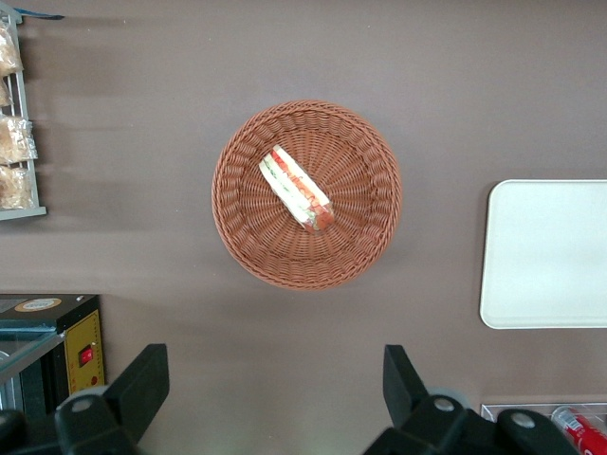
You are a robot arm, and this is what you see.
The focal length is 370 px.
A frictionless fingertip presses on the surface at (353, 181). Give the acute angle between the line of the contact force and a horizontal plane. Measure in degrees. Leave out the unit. 87
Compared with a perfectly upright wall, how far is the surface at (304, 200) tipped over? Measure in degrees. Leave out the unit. 60
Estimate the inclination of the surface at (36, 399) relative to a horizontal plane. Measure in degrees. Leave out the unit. 0
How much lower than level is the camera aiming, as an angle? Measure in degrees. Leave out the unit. 82
